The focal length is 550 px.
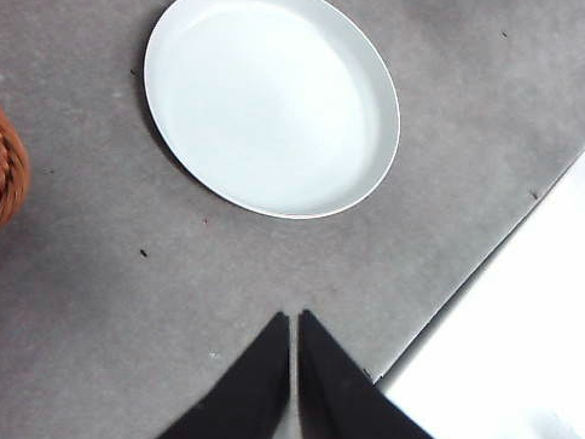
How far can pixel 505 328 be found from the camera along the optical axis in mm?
408

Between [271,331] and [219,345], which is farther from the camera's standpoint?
[219,345]

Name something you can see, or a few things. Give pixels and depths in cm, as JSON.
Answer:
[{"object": "desk", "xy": [80, 302], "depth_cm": 30.7}]

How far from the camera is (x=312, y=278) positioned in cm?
36.4

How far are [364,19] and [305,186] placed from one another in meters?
0.171

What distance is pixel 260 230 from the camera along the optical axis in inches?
14.20

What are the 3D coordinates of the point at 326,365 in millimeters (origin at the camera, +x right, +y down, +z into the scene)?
(6, 25, 96)

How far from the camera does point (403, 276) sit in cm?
39.1

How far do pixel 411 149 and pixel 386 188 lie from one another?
44 mm

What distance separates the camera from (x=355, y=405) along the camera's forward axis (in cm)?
8.3

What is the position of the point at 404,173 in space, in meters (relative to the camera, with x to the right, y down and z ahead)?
(0.086, -0.035, 0.420)

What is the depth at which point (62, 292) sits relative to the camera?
30.5 centimetres

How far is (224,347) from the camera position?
32.9 cm

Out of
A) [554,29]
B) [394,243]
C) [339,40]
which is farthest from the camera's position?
[554,29]

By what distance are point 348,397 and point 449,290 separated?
1.094ft

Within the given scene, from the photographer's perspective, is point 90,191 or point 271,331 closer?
point 271,331

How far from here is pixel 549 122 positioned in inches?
19.64

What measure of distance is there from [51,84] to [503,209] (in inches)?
13.60
